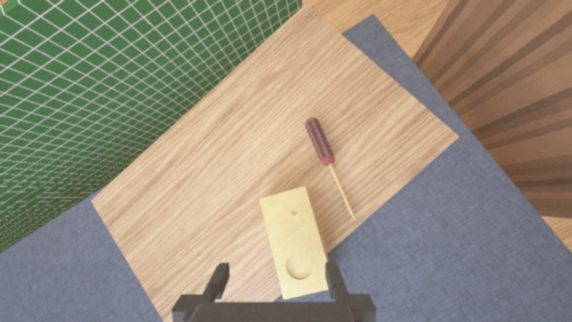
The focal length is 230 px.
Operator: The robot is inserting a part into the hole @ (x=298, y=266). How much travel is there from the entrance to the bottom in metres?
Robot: 0.004
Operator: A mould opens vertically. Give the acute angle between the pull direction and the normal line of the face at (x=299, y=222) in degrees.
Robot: 0
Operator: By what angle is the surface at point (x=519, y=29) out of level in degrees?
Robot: 90
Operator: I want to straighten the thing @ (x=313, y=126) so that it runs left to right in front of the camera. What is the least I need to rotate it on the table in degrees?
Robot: 68
